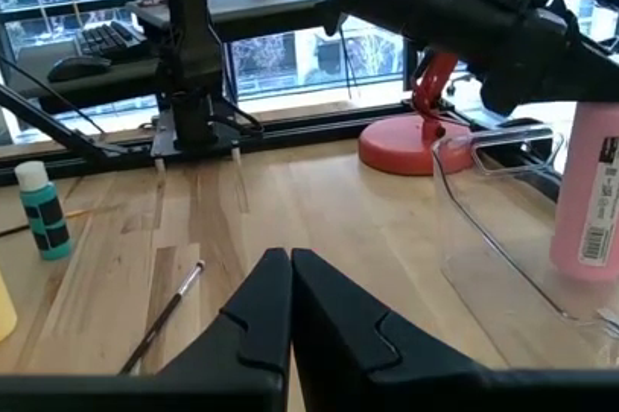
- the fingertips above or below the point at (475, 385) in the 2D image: above
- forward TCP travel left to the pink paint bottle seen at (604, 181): 8.9 in
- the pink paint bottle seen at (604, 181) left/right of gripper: right
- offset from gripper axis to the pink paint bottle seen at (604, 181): 9.4 in right; 2.5 in down
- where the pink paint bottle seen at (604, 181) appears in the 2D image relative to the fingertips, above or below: above
